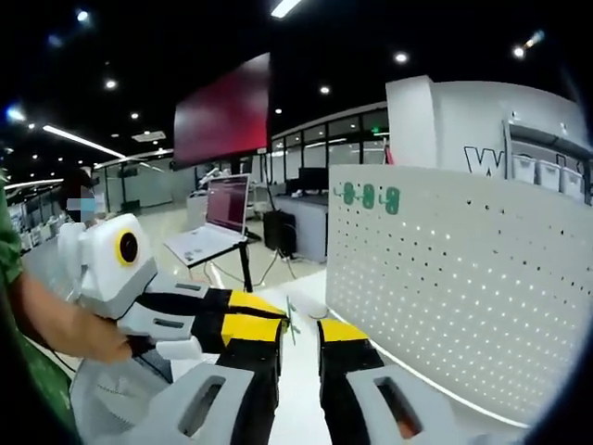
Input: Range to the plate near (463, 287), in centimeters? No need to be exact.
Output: about 19cm
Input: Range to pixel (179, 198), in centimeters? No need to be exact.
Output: about 511cm
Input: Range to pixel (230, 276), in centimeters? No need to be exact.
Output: about 229cm
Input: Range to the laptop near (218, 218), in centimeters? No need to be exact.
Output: about 83cm
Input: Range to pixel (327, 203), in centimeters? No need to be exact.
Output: about 231cm
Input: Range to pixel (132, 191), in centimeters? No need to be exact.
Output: about 426cm
